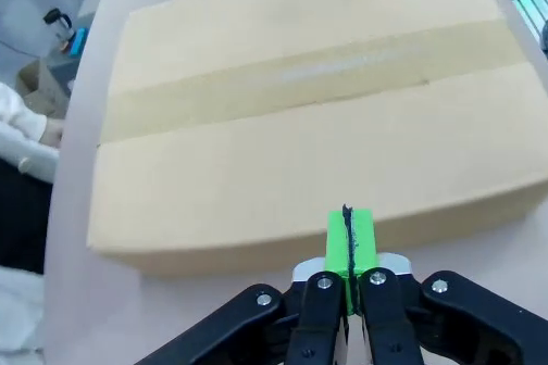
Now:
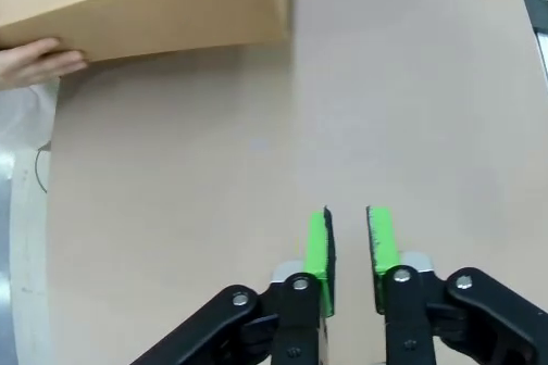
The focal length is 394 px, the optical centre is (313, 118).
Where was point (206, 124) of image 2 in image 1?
hidden
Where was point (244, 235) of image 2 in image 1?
out of view
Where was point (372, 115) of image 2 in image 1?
hidden
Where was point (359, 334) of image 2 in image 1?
out of view
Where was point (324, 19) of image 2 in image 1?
hidden
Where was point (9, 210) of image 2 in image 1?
hidden
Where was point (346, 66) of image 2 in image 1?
hidden
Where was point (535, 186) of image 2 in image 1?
out of view
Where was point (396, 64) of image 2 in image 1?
hidden
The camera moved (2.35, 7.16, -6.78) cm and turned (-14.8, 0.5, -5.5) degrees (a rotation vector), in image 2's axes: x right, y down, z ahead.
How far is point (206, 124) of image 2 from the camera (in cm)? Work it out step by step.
Same point in image 1: hidden, so can't triangulate
Estimated depth ~ 41.3 cm
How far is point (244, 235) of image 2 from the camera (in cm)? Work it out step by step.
Same point in image 1: out of view, so can't triangulate
Estimated depth ~ 37.6 cm
